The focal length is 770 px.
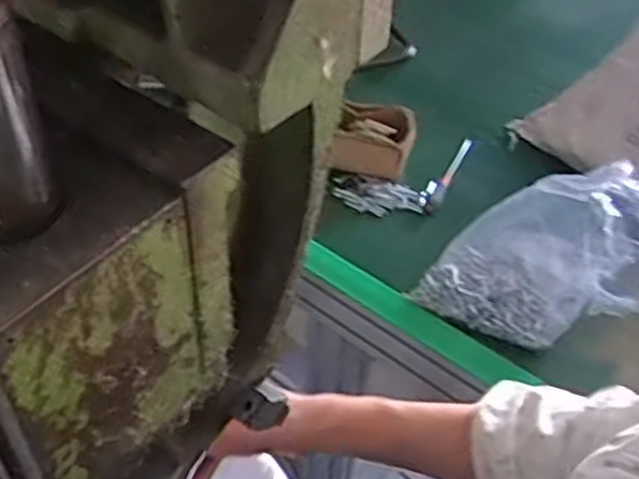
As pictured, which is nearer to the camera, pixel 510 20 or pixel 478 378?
pixel 478 378

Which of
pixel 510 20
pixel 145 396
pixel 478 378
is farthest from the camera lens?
pixel 510 20

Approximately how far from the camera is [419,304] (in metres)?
0.896

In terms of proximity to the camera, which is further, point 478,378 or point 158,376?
point 478,378

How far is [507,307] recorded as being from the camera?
0.876 m

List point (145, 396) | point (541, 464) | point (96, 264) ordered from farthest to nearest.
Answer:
point (541, 464)
point (145, 396)
point (96, 264)

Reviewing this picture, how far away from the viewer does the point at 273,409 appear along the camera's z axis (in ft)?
1.264

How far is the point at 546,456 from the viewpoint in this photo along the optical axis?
1.609 feet

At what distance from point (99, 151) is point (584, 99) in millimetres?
962

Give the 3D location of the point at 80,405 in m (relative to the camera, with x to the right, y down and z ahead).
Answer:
(-0.084, 0.058, 0.266)

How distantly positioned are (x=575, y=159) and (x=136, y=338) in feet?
3.104

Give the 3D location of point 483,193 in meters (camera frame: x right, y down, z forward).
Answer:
(0.225, -0.063, 1.067)

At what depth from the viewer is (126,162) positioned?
0.264 meters

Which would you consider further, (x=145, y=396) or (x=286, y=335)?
(x=286, y=335)

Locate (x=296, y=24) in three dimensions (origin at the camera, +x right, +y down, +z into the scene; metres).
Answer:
(-0.008, -0.073, 0.260)

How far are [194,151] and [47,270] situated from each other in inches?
2.52

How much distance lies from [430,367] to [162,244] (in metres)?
0.665

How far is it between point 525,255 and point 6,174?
2.511 ft

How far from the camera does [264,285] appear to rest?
14.10 inches

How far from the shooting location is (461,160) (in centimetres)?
111.3

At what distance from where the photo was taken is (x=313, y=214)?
1.129 ft

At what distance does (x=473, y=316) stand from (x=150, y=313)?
2.134 ft

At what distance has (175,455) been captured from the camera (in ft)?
1.297
